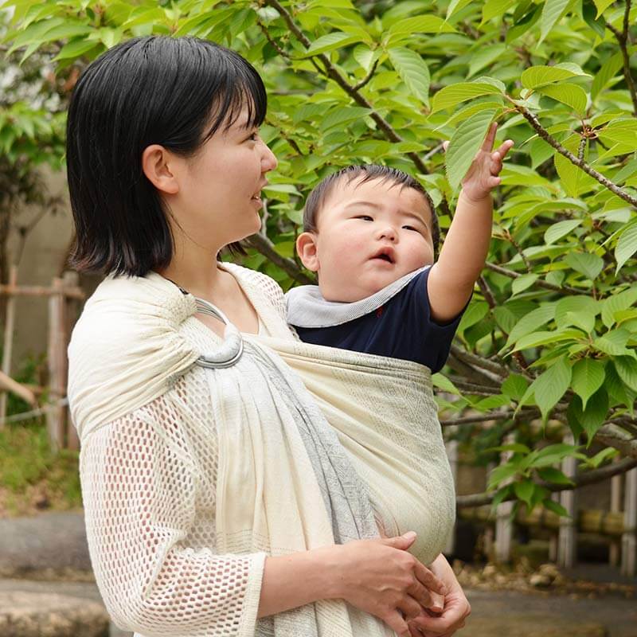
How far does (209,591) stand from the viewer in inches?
62.0

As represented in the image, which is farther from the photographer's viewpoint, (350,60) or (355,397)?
(350,60)

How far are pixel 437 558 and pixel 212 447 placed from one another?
528mm

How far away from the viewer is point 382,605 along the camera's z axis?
164 cm

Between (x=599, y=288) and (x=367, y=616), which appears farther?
(x=599, y=288)

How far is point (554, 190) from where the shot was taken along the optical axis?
2641 mm

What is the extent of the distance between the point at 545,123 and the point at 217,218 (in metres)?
1.70

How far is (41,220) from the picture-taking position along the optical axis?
10.4 meters

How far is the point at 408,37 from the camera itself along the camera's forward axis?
2965 mm

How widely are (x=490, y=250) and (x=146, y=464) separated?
63.5 inches

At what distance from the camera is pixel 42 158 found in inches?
256

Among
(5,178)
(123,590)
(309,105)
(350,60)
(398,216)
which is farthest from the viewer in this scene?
(5,178)

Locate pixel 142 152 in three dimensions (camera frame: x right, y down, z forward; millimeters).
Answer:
(-263, -249, 1697)

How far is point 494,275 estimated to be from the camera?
3.12m

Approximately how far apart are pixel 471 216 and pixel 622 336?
2.49 ft

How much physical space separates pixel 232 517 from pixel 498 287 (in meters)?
1.73

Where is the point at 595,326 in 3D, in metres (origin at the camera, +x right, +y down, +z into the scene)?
(0.62, 0.02, 2.55)

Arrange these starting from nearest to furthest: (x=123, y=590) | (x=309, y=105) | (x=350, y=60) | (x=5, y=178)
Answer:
(x=123, y=590) < (x=309, y=105) < (x=350, y=60) < (x=5, y=178)

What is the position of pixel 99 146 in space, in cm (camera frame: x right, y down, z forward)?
(-33, -26, 171)

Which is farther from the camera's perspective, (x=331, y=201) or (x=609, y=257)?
(x=609, y=257)

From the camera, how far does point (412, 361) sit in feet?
5.96

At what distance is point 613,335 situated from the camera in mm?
2301

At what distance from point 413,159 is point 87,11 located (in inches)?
35.4
